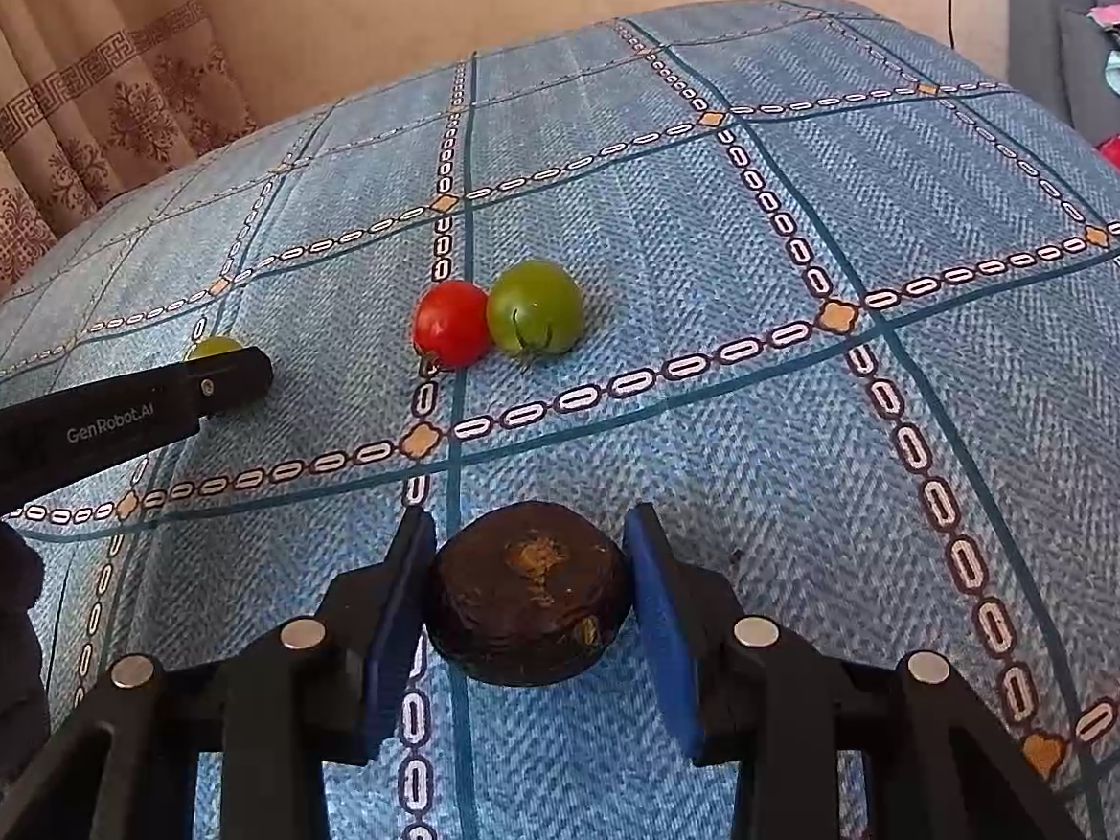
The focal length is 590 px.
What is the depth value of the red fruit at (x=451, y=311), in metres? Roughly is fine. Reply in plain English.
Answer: The depth of the red fruit at (x=451, y=311) is 0.17 m.
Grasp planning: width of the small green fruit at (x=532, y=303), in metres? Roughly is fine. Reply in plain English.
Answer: Side to side, the width of the small green fruit at (x=532, y=303) is about 0.03 m.
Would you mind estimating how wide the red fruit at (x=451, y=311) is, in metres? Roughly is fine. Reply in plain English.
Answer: For the red fruit at (x=451, y=311), the width is 0.02 m.
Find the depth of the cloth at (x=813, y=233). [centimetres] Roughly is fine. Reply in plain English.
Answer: The camera is separated from the cloth at (x=813, y=233) by 18 cm.
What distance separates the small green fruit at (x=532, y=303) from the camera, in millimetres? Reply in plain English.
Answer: From the lens, the small green fruit at (x=532, y=303) is about 162 mm away.
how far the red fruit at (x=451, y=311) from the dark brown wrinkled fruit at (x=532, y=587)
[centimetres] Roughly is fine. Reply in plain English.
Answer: Going straight from the red fruit at (x=451, y=311) to the dark brown wrinkled fruit at (x=532, y=587) covers 10 cm.
